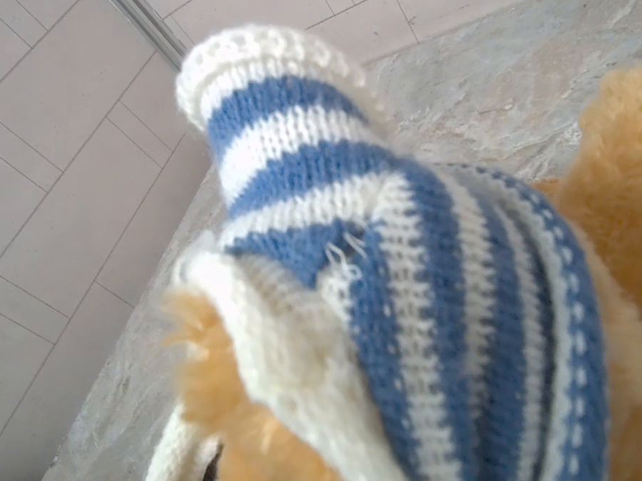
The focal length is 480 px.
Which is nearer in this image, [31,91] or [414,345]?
[414,345]

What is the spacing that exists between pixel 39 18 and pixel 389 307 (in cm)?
81.8

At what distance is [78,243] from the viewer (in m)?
0.717

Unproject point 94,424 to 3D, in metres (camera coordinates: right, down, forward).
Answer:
(-0.273, 0.203, 0.597)

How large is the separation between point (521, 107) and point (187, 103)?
1.471ft

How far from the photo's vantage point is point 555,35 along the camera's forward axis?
49.9 centimetres

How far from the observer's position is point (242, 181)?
0.277 ft

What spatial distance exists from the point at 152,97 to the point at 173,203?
0.176 m

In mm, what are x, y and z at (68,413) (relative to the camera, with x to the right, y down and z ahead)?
(-353, 223, 692)

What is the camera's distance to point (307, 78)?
0.085 meters

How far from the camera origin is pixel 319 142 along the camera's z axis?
8.0cm

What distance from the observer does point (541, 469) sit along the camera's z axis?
0.242 feet

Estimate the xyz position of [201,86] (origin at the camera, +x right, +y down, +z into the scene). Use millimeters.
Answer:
(-24, -28, 92)

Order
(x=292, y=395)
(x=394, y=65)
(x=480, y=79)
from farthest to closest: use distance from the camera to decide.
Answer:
(x=394, y=65), (x=480, y=79), (x=292, y=395)

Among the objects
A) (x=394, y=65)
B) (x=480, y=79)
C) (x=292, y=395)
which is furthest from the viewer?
(x=394, y=65)

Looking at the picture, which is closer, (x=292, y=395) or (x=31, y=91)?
(x=292, y=395)

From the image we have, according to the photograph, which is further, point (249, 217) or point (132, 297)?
point (132, 297)

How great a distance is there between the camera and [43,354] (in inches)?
26.52

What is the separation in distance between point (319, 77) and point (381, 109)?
1.3 centimetres

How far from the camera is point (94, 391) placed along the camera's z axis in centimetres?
63.8

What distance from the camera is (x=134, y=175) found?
78.8 centimetres

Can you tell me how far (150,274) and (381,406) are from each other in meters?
0.785

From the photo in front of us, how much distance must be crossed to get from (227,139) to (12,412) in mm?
710
